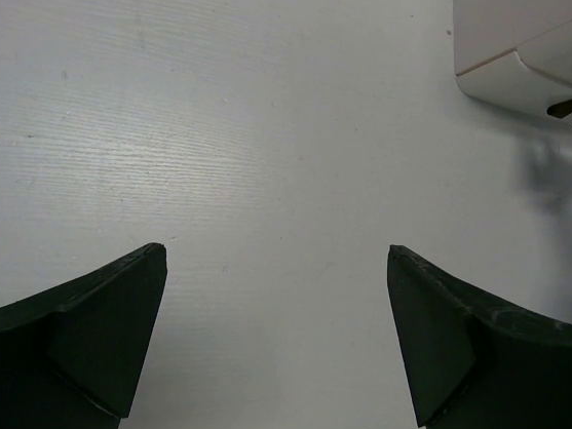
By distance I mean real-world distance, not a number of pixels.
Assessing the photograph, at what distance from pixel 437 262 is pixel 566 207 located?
24.3 centimetres

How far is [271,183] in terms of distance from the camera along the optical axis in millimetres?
358

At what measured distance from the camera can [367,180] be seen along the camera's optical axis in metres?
0.401

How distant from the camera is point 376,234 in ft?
1.316

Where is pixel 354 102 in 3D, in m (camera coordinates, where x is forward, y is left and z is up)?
(0.402, -0.069, 0.113)

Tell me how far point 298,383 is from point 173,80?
0.280 metres

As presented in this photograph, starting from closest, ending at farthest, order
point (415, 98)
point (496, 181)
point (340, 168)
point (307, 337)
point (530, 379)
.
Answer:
point (530, 379) < point (307, 337) < point (340, 168) < point (415, 98) < point (496, 181)

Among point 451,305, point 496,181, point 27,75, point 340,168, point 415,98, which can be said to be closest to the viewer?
point 451,305

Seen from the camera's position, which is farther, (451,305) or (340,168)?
(340,168)

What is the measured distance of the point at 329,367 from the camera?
1.213 ft

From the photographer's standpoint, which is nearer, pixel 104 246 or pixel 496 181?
pixel 104 246

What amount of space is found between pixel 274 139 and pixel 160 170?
0.343ft

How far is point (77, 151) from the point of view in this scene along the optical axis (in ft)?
0.970

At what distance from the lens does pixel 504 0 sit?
409 mm

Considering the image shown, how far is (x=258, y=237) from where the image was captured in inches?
13.76

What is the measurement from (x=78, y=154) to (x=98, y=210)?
44 mm

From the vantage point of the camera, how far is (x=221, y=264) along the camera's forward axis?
335mm

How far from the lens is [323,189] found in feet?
1.246

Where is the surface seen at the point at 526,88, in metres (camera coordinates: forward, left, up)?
(0.435, -0.265, 0.139)

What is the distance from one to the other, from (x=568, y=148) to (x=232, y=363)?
0.526 metres

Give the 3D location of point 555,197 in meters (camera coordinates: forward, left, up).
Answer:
(0.525, -0.356, 0.022)

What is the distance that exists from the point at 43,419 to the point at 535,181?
1.879 ft

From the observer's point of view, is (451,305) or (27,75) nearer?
(451,305)
